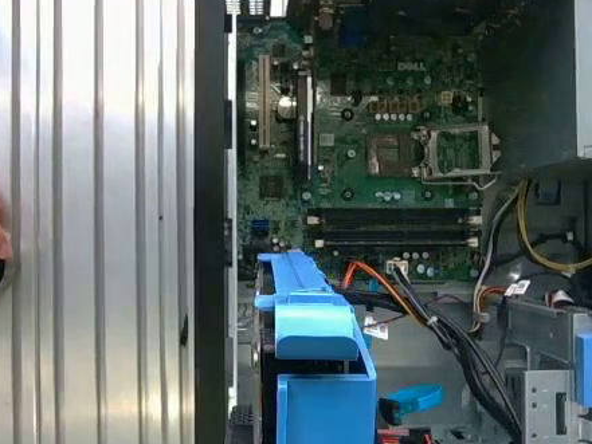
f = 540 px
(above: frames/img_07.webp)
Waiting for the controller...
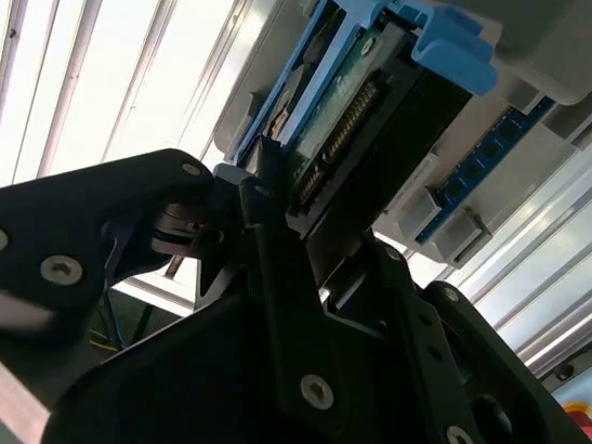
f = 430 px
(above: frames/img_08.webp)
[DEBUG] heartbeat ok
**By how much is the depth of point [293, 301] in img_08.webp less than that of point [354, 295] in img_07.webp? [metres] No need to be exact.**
0.37 metres

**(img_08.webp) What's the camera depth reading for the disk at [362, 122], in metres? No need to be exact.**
0.11 metres

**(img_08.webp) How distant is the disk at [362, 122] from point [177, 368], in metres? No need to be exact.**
0.07 metres

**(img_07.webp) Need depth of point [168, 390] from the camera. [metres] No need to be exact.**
0.50 metres

